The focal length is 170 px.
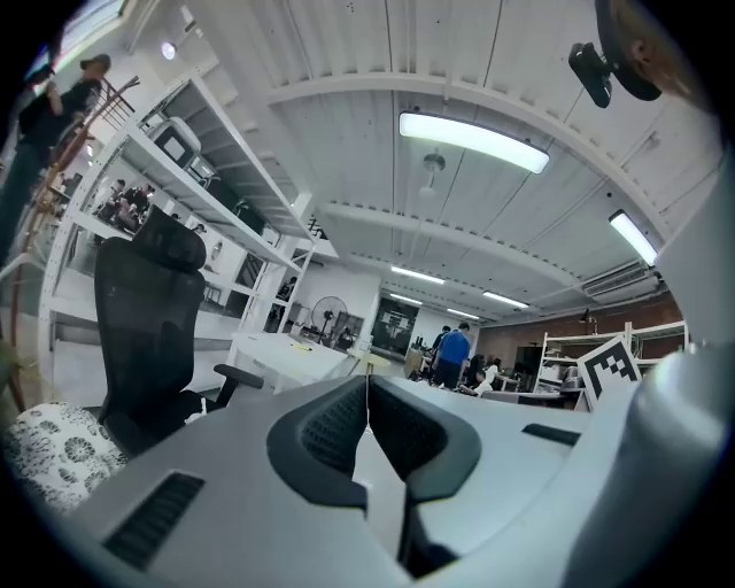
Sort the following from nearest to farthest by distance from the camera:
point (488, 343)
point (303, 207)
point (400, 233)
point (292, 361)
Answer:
point (292, 361) < point (303, 207) < point (400, 233) < point (488, 343)

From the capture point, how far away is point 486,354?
5.606 metres

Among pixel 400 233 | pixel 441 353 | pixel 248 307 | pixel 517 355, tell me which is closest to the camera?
pixel 248 307

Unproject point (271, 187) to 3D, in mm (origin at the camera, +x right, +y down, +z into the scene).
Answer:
(-796, -860, 1233)

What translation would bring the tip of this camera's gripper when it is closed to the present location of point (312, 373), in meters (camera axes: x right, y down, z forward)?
(-0.292, 0.388, 0.739)

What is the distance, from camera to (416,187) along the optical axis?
2123mm

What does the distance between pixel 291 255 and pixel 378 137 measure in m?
1.931

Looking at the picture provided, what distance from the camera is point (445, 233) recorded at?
102.34 inches

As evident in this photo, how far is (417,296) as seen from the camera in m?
5.909

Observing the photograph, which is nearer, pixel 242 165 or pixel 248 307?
pixel 242 165

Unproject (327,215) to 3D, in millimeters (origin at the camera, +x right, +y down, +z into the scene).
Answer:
(-748, -1444, 3160)

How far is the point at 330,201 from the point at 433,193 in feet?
6.491

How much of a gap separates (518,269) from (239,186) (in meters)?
4.637

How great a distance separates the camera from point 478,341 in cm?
614.4

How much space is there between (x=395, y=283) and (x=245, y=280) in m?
4.629

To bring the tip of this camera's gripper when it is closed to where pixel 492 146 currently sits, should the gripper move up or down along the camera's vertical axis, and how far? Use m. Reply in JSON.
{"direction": "up", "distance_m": 1.169}

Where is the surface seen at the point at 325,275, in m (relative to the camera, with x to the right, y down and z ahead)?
(-1.430, -0.532, 5.944)

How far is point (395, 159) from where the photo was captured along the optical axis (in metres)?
1.795

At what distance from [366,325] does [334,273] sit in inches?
81.68

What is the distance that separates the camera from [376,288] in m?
5.709

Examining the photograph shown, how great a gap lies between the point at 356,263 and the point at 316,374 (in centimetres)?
459.3

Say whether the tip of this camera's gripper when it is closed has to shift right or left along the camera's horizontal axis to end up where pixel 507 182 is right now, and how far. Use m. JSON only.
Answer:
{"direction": "right", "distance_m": 1.593}

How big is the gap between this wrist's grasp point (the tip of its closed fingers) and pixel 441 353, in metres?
3.130

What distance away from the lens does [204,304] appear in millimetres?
3211

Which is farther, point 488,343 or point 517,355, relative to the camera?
point 488,343

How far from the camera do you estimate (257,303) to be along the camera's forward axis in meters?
2.123

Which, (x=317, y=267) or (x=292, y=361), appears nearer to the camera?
(x=292, y=361)
